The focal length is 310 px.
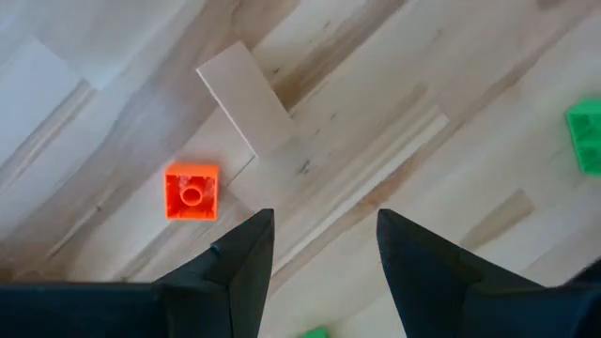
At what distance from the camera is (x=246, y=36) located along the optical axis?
0.188 metres

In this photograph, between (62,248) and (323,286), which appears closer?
(62,248)

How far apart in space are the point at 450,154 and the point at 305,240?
13.2 centimetres

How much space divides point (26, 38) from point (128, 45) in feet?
0.173

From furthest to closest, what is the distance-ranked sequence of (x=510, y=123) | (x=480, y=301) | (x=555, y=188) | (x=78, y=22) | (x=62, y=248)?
(x=555, y=188) > (x=510, y=123) > (x=62, y=248) > (x=78, y=22) > (x=480, y=301)

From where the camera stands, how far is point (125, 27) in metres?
0.176

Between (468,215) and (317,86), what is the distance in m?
0.169

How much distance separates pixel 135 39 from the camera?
7.05 inches

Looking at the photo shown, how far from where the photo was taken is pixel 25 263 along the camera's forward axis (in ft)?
0.697

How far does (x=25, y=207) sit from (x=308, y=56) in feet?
0.695

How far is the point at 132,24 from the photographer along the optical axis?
0.579 ft

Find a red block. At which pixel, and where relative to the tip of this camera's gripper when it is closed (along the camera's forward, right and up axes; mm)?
[192, 192], offset (89, -82, 6)

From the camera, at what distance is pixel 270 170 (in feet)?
0.715

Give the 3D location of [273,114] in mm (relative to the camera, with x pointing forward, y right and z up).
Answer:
(202, -19, 38)

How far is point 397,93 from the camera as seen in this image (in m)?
0.214

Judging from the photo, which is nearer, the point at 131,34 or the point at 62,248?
the point at 131,34

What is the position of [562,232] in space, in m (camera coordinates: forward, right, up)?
(0.279, 0.241, -0.056)

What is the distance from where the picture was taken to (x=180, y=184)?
194 mm
